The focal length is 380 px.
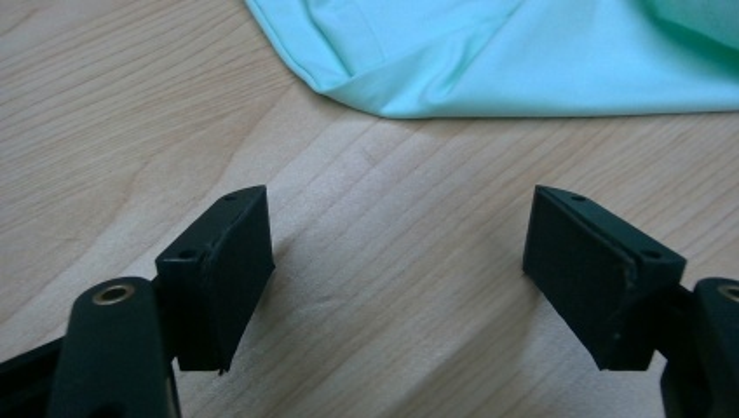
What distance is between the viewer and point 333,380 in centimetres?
9.1

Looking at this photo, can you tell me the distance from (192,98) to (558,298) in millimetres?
127

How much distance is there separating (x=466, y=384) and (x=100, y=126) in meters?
0.137

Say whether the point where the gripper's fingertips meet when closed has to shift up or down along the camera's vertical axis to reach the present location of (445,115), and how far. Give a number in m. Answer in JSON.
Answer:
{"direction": "up", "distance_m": 0.033}

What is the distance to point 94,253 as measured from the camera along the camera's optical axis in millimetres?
104

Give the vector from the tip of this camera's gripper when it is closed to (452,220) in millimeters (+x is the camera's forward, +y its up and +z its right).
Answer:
(-1, -1, 14)

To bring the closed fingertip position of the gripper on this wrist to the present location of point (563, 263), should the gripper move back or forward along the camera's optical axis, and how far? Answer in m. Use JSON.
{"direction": "back", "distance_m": 0.034}

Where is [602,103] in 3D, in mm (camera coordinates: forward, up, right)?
(126, 36, 78)

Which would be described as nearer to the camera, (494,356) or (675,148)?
(494,356)

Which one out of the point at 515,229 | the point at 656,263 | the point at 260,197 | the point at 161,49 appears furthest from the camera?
the point at 161,49

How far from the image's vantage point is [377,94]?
12.6 cm

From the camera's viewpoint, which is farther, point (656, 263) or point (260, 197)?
point (260, 197)

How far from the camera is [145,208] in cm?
11.1

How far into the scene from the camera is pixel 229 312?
7.0 cm

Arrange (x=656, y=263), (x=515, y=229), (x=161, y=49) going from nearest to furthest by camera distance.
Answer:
(x=656, y=263) → (x=515, y=229) → (x=161, y=49)

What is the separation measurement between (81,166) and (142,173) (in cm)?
2.0

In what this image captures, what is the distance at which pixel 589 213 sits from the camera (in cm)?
7.5

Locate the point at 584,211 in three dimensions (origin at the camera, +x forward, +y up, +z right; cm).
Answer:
(7.6, 0.0, 4.3)

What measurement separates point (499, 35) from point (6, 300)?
166 mm

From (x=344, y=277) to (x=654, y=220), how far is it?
0.093m

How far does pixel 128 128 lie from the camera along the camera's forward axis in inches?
4.89

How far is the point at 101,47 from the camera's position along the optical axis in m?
0.142

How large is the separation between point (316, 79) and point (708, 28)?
137 millimetres

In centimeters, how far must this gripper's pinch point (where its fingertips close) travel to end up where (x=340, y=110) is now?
4.4

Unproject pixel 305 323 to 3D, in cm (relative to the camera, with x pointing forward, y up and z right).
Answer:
(9.7, -2.9, -1.6)

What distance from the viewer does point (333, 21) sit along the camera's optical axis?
0.465ft

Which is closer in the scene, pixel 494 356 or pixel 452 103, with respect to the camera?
pixel 494 356
